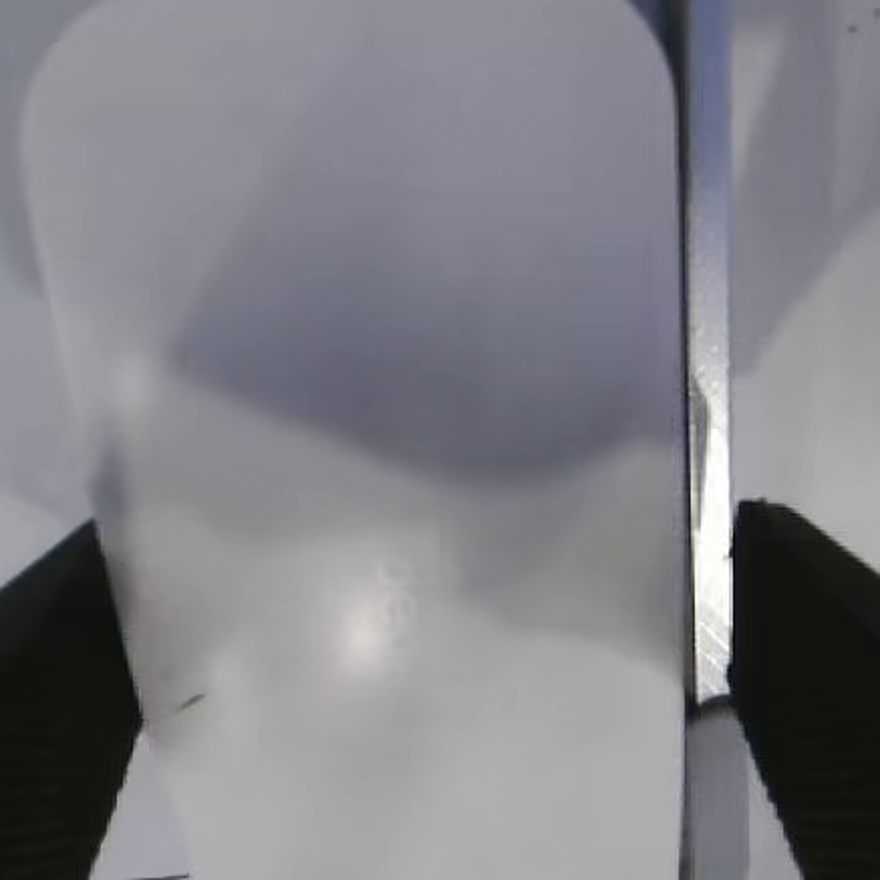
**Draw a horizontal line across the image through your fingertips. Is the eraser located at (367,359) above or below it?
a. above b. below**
a

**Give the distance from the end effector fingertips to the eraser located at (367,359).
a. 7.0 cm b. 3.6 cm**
b

